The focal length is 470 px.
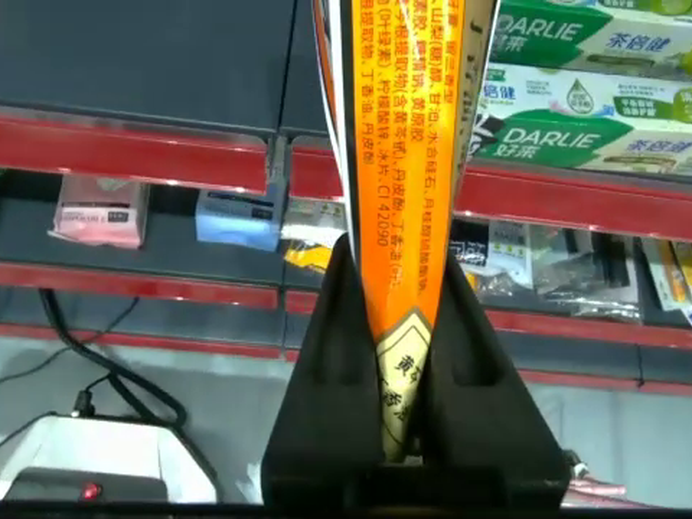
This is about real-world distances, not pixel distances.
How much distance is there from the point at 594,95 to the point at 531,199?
0.08 meters

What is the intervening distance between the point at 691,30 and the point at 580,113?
124 mm

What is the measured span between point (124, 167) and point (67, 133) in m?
0.04

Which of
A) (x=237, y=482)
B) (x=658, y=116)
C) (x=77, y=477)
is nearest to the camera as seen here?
(x=658, y=116)

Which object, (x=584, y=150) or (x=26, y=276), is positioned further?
(x=26, y=276)

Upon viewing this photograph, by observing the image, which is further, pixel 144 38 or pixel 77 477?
pixel 77 477

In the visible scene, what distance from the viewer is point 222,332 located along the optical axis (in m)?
1.08

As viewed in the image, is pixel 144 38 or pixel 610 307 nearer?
pixel 144 38

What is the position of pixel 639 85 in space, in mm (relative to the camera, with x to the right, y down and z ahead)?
(177, -105, 291)

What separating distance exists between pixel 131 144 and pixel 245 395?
36.97 inches

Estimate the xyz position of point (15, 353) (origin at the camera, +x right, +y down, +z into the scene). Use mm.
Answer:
(-807, 231, 1149)

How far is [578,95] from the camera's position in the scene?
0.28 meters

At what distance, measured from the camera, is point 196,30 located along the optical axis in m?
0.33

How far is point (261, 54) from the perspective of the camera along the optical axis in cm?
32.6

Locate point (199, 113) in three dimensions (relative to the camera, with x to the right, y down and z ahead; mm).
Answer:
(-95, -93, 304)

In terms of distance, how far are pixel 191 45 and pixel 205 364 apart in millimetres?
956

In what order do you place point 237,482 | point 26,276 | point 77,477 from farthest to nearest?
point 237,482 → point 77,477 → point 26,276

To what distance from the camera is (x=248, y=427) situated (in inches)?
44.57

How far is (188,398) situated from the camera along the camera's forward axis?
3.729 feet

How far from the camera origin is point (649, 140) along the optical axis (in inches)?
11.67

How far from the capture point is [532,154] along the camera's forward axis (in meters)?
0.30

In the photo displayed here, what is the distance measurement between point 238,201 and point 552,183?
0.48m

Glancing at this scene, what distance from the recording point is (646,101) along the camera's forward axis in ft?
0.94
